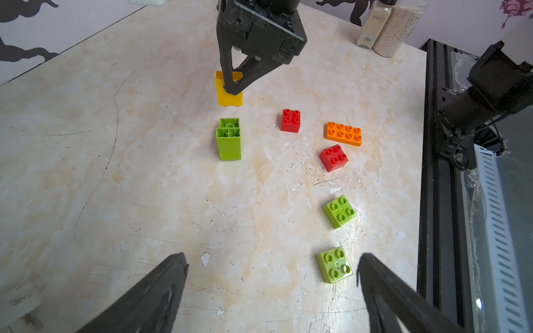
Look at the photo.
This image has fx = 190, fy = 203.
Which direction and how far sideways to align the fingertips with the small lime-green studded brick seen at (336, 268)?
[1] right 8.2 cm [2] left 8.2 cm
1
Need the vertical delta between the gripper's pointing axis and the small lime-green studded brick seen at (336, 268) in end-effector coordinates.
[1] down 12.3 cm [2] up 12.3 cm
1
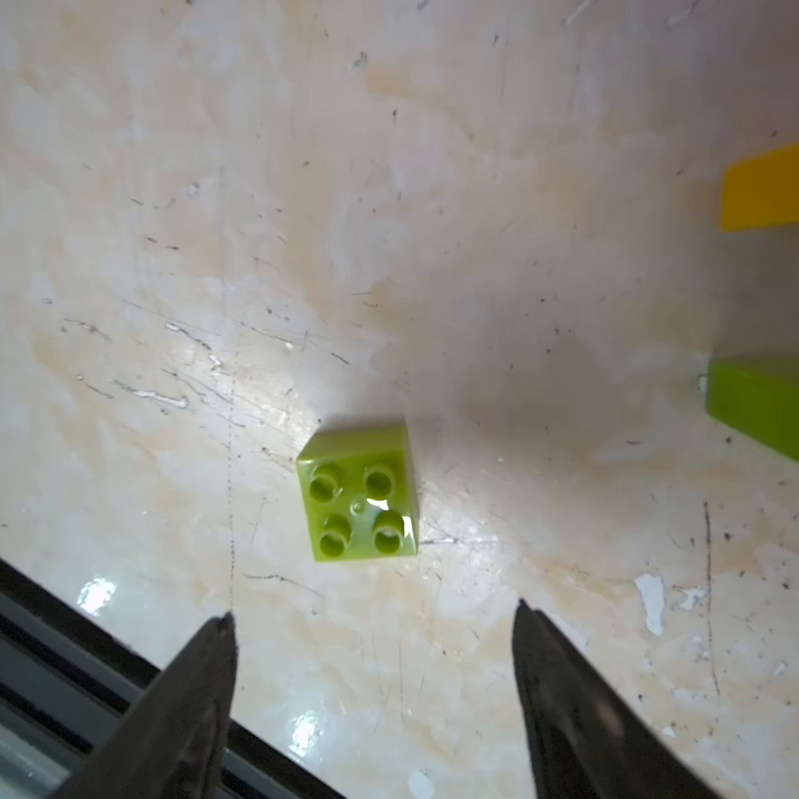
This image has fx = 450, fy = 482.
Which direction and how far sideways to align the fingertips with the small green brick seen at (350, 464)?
left 0.7 cm
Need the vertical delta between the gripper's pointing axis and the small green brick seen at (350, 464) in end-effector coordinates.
up 1.3 cm
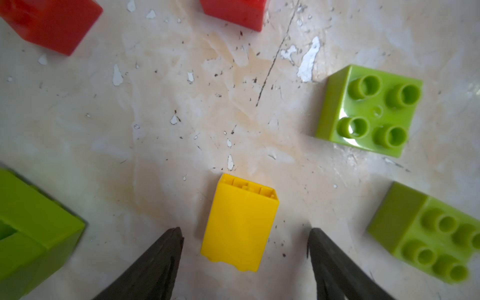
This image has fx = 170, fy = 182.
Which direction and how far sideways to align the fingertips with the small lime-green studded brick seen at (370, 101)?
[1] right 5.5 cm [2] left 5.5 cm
1
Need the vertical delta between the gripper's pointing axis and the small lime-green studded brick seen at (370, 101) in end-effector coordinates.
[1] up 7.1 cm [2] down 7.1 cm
1
